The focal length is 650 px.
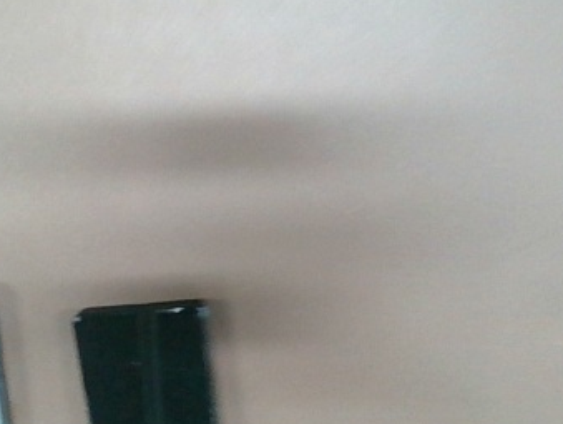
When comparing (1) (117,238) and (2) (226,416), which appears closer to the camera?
(1) (117,238)

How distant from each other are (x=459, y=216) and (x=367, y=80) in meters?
0.08

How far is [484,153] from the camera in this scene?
12.79 inches

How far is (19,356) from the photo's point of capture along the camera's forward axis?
33.6cm

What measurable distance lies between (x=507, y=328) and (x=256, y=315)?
0.13 m

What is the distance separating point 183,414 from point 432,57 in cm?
22.2

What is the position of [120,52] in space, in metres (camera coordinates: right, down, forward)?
(-0.078, -0.077, 0.306)

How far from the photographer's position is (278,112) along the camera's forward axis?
12.44 inches

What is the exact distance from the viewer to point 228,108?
1.031 feet

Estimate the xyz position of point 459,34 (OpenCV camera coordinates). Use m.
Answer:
(0.082, -0.083, 0.313)

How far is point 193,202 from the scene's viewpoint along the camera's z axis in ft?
1.06

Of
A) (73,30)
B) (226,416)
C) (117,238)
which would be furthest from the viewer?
(226,416)

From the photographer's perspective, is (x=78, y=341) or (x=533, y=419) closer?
(x=78, y=341)

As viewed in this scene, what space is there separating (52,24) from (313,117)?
5.25 inches

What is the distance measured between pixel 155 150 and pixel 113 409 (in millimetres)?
143

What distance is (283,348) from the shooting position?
1.120ft

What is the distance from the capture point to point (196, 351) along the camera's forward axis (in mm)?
333

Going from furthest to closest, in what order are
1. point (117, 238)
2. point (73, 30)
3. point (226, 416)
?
1. point (226, 416)
2. point (117, 238)
3. point (73, 30)

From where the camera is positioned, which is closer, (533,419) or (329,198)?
(329,198)

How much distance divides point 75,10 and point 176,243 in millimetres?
123

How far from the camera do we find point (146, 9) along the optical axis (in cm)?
30.3

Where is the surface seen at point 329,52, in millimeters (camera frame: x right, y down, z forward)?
(22, -76, 312)

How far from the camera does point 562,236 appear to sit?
0.34 m
